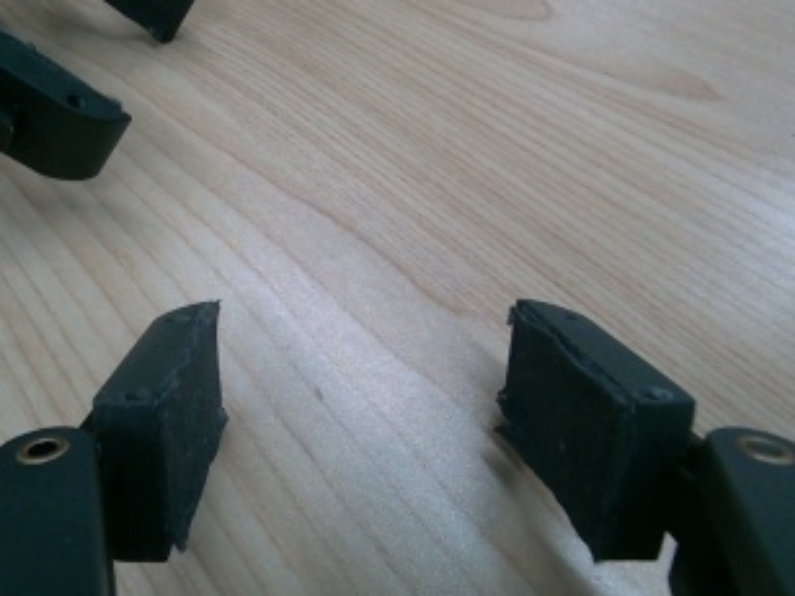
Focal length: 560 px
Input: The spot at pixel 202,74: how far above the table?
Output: 0mm.
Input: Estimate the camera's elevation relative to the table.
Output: 105mm.
